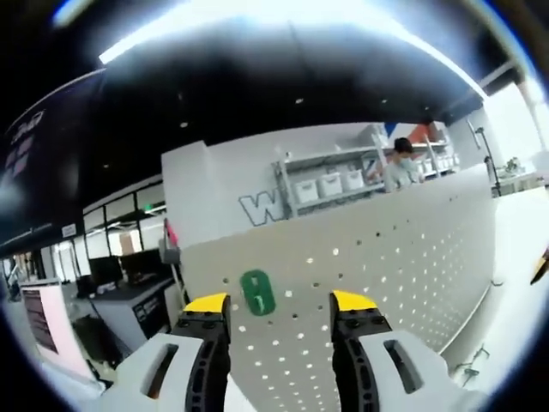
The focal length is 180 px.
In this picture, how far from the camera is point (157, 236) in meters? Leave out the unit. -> 2.86
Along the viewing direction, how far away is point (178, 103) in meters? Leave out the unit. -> 1.65
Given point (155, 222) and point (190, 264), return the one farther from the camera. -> point (155, 222)
